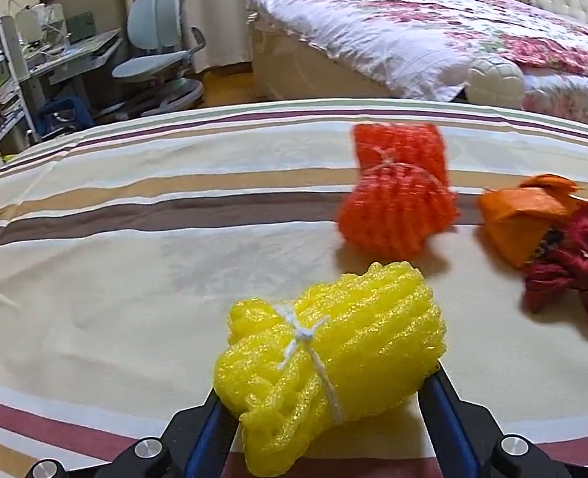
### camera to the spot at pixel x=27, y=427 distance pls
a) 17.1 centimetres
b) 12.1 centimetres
b)

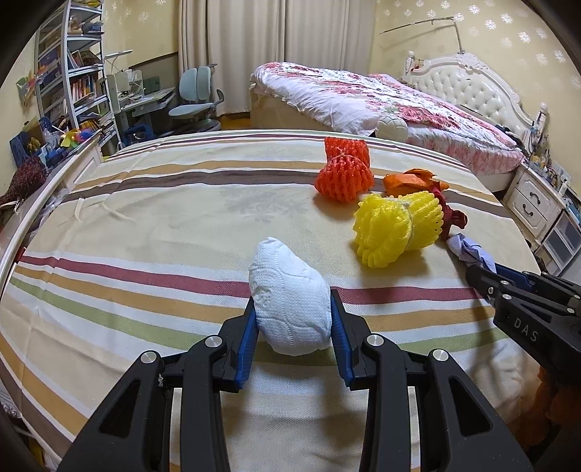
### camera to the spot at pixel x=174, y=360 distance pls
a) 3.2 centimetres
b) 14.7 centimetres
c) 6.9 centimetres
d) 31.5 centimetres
c)

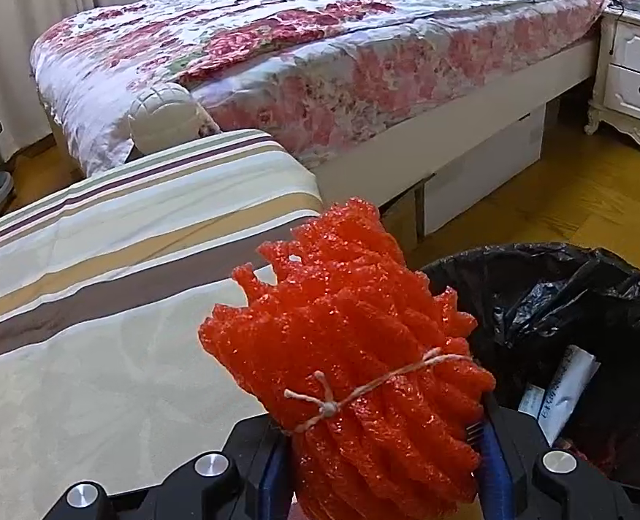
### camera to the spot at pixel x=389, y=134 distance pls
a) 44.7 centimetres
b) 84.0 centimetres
b)

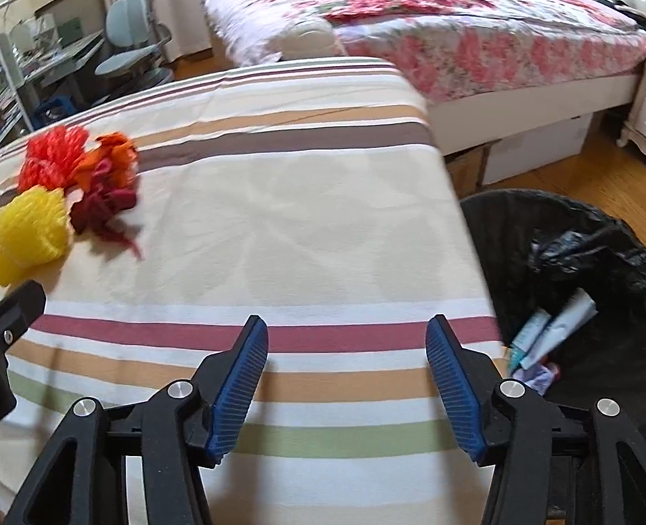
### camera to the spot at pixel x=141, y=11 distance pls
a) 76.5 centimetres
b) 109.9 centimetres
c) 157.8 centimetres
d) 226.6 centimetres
c)

